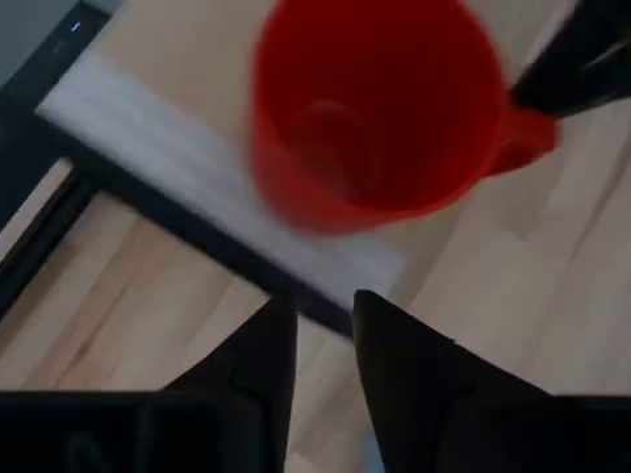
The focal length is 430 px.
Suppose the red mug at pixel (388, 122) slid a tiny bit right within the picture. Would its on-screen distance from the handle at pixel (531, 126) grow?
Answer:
No.
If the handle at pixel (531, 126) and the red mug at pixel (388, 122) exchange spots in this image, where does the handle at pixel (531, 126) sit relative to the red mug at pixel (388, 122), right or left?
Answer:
Left.
